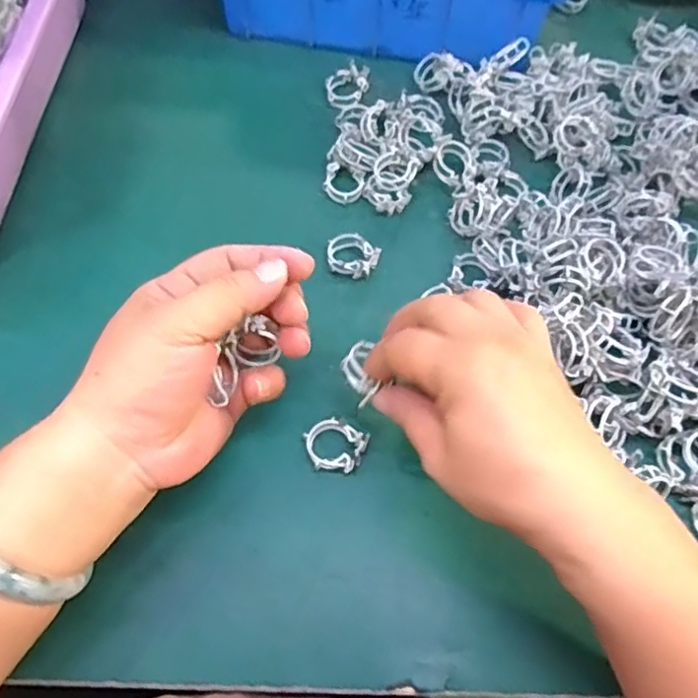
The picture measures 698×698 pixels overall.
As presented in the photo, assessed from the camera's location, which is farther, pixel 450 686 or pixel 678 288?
pixel 678 288

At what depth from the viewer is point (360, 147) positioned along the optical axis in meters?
0.390

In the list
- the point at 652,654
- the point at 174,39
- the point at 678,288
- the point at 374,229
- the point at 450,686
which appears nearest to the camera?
the point at 652,654

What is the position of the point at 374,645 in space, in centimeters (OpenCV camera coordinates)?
(1.1, 13.5, 27.7)

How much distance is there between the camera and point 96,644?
0.883 feet

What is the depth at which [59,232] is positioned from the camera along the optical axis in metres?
0.363

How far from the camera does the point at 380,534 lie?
297 mm

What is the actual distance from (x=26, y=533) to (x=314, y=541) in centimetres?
12.7

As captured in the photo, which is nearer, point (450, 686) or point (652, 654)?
point (652, 654)

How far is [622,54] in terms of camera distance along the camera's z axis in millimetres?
464

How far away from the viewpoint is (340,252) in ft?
1.205

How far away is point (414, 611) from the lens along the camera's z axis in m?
0.282

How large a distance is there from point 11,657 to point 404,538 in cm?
17.4

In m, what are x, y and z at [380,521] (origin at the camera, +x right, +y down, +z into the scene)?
(0.015, 0.085, 0.300)

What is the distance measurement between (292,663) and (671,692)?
0.154 m

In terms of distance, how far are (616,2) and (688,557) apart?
0.443 metres

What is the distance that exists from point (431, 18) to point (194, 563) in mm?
375

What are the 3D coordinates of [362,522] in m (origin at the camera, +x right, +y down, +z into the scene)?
(0.007, 0.086, 0.299)

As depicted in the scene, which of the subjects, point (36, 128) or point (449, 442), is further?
point (36, 128)

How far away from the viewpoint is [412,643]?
0.908 ft

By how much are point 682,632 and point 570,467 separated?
64mm

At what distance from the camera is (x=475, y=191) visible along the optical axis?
372mm

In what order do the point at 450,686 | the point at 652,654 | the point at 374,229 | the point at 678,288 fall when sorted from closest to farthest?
the point at 652,654, the point at 450,686, the point at 678,288, the point at 374,229
